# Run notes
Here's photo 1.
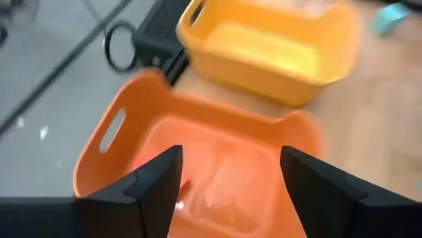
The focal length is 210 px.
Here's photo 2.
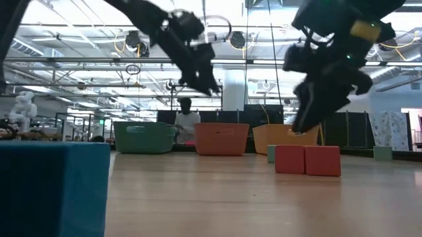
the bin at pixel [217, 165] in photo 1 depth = 263 millimeters.
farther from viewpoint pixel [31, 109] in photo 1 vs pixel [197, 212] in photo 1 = Pixel [31, 109] in photo 1.
